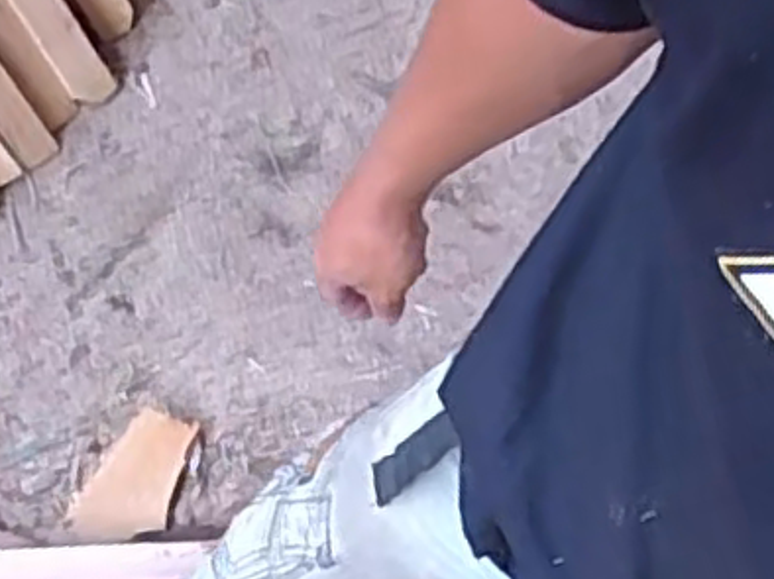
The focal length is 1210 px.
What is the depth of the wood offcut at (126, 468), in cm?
138.4
